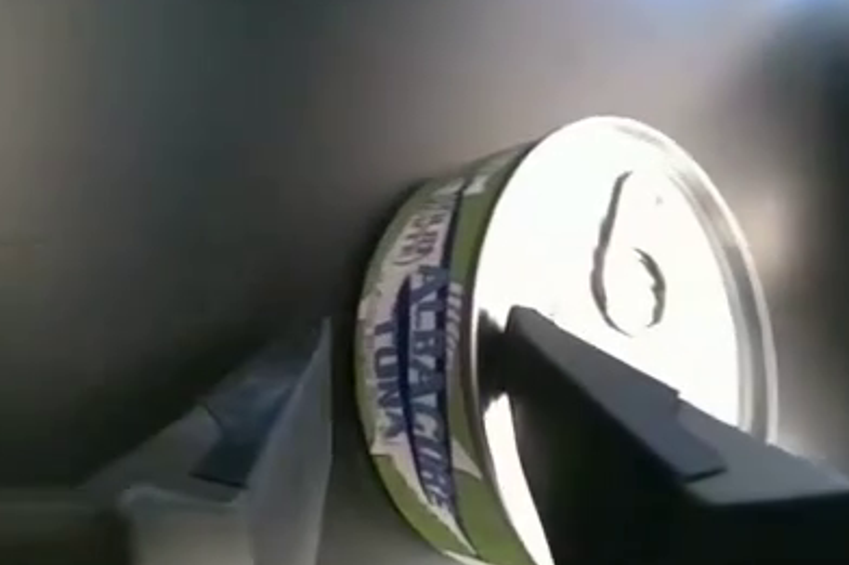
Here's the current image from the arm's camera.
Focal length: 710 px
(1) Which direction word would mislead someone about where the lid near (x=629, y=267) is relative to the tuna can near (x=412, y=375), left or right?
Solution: Left.
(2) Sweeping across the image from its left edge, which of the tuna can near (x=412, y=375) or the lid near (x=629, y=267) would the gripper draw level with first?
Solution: The tuna can.
